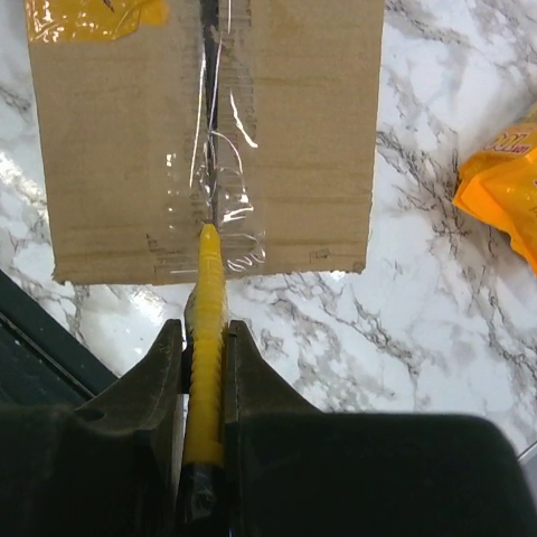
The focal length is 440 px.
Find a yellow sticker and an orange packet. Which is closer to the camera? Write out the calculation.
Yellow sticker: pixel (54, 21), depth ~ 18.4 cm
Orange packet: pixel (521, 184), depth ~ 33.5 cm
Compare the depths: 18.4 < 33.5
Closer: yellow sticker
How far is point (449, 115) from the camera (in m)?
0.383
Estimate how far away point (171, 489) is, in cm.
8.7
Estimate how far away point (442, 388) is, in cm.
43.3
